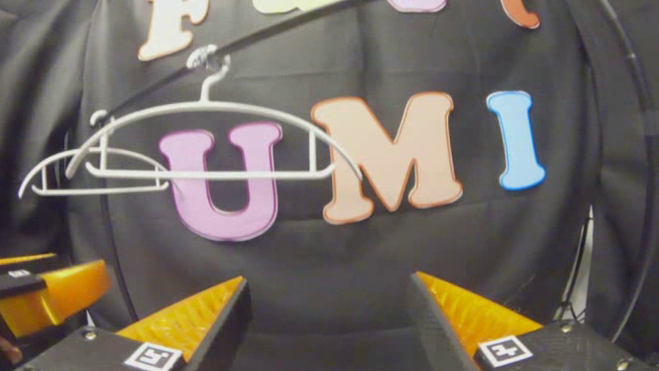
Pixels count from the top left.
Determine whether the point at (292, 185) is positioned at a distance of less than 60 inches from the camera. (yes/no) yes
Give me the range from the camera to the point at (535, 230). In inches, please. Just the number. 27.4
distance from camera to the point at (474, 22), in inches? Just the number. 26.4
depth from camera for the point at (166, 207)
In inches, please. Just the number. 25.8
